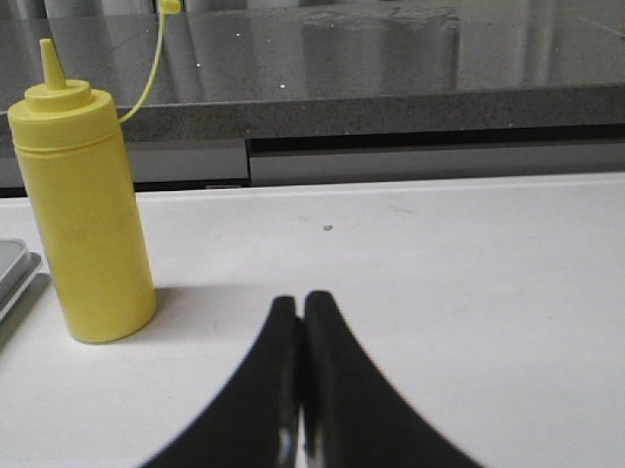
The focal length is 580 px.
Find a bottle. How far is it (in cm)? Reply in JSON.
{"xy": [68, 143], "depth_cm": 33.5}
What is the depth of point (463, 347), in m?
0.374
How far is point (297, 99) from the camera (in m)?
0.568
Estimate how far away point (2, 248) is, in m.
0.454
